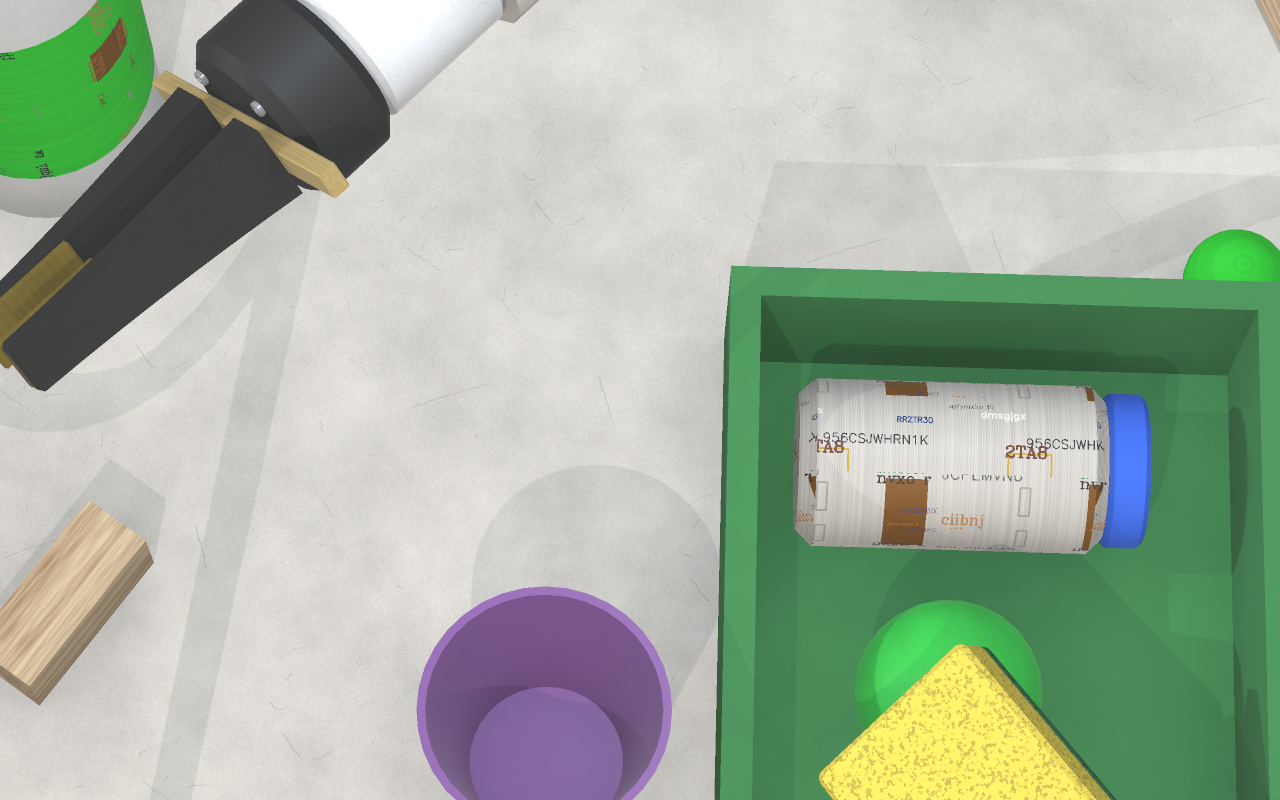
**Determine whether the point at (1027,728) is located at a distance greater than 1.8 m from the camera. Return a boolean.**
false

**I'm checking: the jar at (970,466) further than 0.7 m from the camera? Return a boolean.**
true

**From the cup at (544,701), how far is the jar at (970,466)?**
0.18 m

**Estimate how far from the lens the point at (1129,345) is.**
1.47 m

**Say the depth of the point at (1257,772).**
1.40 m

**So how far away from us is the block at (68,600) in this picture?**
1.44 m

